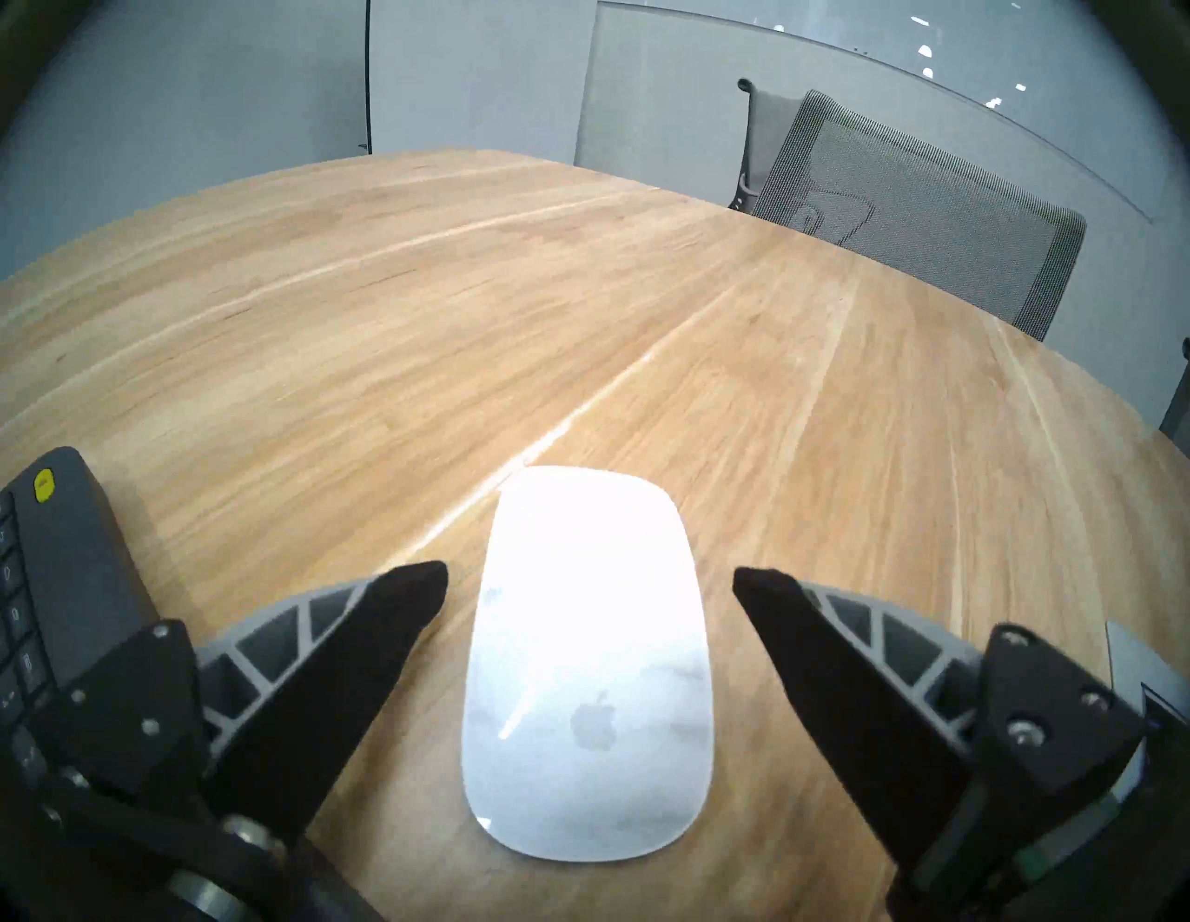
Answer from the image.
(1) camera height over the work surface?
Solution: Roughly 12.1cm
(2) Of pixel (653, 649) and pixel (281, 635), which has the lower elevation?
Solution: Pixel (653, 649)
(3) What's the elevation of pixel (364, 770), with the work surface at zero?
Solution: Roughly 0.0cm
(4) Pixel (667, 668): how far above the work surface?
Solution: Roughly 1.5cm
